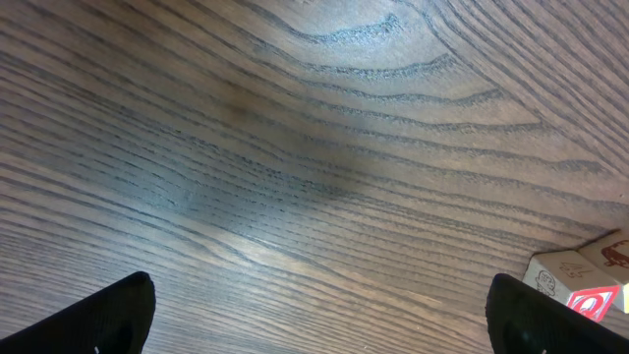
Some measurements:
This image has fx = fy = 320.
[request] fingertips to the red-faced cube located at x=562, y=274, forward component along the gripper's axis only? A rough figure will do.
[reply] 3 inches ahead.
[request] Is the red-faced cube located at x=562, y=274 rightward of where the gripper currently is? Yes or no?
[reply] yes
